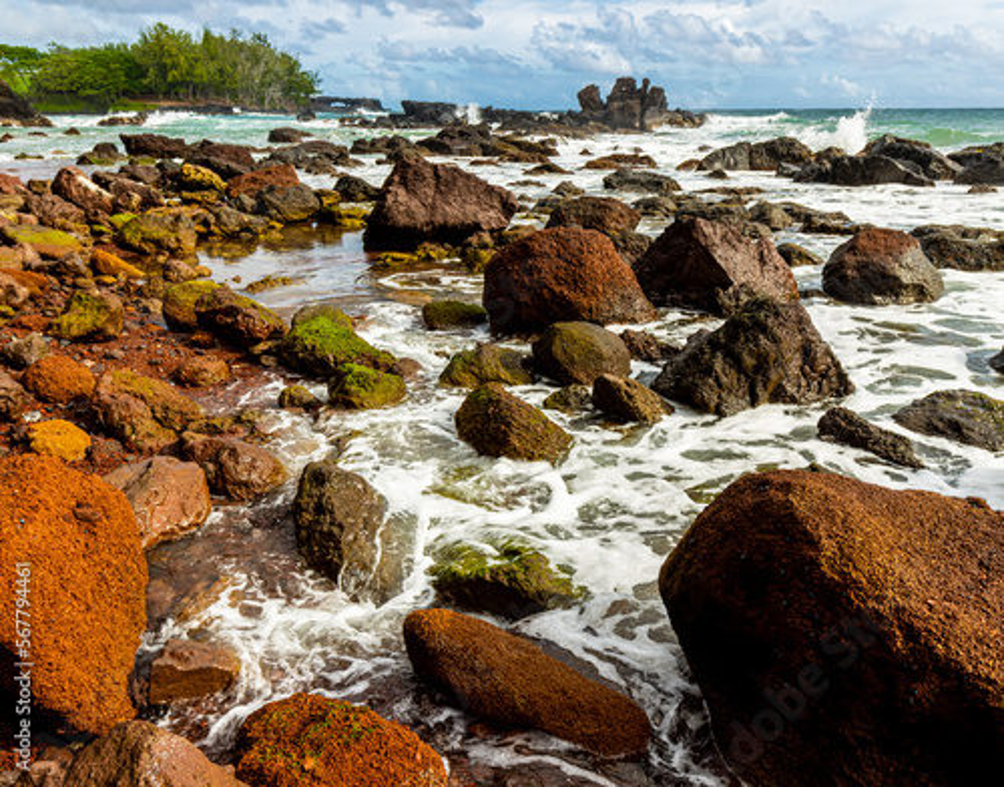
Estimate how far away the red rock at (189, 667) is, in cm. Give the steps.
Edges: (149, 673), (239, 660)
Actual span ≈ 38.3 cm
Apparent span = √((239 - 149)² + (673 - 660)²) = 91 px
Focal length ≈ 650 px
Distance from the camera = focal length × actual span / apparent span = 650 × 38.3 / 91 = 273.6 cm
